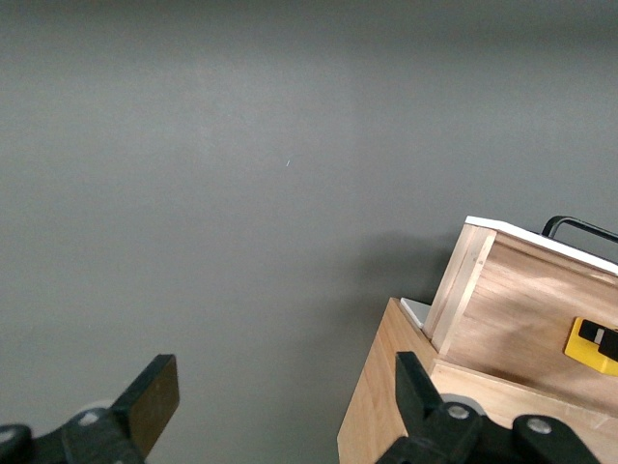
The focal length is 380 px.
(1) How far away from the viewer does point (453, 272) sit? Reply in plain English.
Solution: Somewhere near 43.9 centimetres.
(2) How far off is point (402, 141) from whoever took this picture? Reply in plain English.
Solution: About 53.7 centimetres.
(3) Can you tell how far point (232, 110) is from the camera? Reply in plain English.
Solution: 52.7 centimetres, roughly.
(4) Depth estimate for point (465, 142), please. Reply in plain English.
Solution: That's 53.8 centimetres.
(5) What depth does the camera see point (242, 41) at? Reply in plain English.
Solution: 51.1 centimetres.
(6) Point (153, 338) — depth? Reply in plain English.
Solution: It's 58.7 centimetres away.
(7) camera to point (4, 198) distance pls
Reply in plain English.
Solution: 54.7 centimetres from the camera.
